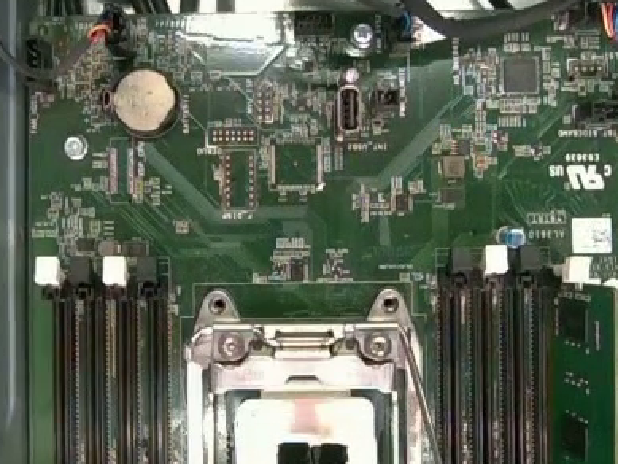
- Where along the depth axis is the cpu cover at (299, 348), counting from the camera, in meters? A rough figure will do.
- 0.20 meters.
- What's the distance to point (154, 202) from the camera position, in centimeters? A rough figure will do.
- 20 centimeters.
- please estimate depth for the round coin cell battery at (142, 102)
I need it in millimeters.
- 199 millimeters.
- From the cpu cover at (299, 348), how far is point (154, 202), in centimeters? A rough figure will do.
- 7 centimeters.
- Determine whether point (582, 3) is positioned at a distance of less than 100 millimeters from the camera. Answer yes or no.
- No.
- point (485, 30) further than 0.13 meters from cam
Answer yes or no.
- Yes.
